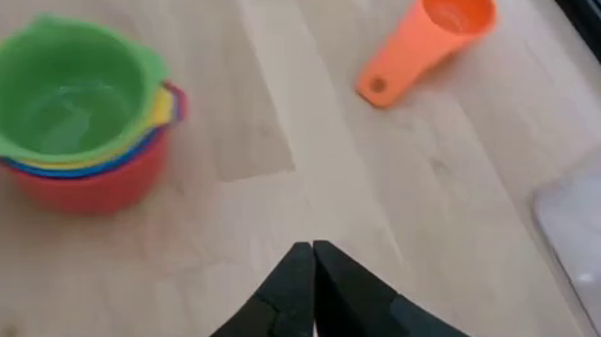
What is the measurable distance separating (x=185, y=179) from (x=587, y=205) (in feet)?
0.879

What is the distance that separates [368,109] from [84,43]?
180 mm

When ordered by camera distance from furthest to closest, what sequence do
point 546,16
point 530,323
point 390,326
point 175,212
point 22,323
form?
point 546,16 → point 530,323 → point 175,212 → point 22,323 → point 390,326

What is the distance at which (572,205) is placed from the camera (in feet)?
0.959

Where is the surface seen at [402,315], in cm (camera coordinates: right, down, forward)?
(1.6, 2.3, 6.6)

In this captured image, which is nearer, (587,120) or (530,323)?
(530,323)

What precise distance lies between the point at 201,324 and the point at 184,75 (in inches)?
6.14

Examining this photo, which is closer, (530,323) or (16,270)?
(16,270)

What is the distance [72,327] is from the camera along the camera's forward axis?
186mm

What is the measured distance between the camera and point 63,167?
16.3 centimetres

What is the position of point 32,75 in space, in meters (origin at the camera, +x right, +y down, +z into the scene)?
(-0.125, -0.044, 0.186)

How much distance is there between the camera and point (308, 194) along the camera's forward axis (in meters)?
0.250

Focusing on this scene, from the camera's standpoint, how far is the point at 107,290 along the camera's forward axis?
19.8 centimetres

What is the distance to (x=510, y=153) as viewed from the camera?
11.95 inches

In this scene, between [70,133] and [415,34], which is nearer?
[70,133]

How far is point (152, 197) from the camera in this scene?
0.225m

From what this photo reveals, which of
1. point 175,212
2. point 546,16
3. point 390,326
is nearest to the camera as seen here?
point 390,326

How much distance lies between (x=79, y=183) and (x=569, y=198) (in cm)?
30.3

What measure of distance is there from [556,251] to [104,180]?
0.882 feet

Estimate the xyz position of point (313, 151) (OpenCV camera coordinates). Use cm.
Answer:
(0.7, -1.1, 26.5)

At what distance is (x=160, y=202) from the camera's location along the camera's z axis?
22.5 centimetres

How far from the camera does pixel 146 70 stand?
18.7 centimetres

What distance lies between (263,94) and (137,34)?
9.4cm
